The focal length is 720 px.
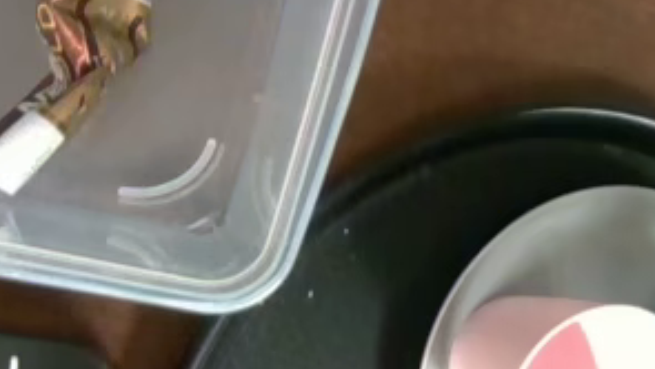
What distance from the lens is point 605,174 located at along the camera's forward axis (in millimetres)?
321

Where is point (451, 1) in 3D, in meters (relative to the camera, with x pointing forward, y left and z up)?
(0.310, -0.054, 0.077)

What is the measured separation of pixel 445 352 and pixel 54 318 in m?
0.150

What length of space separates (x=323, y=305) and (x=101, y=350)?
84 millimetres

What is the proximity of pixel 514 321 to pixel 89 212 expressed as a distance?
6.27 inches

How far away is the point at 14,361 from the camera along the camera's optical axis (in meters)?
0.275

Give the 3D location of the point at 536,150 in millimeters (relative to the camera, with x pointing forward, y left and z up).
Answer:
(314, -93, 16)

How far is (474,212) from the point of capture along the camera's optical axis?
309mm

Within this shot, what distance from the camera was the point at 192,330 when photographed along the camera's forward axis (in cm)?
28.9

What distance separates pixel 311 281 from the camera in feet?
0.968

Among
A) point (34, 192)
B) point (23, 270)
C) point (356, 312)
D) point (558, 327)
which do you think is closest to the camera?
point (23, 270)

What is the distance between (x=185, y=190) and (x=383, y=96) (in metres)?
0.087

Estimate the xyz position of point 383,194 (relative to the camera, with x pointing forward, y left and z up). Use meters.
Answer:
(0.300, -0.024, -0.004)

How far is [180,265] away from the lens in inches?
7.88

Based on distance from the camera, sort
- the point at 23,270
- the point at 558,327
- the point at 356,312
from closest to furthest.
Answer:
the point at 23,270 < the point at 558,327 < the point at 356,312

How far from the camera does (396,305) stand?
0.302 meters

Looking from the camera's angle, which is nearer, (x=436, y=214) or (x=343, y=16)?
(x=343, y=16)

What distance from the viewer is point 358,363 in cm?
30.0

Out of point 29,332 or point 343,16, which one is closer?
point 343,16

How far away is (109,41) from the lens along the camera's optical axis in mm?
248

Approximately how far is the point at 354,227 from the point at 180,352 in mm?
82

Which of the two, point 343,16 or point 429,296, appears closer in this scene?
point 343,16

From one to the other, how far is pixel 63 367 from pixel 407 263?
13.5 centimetres
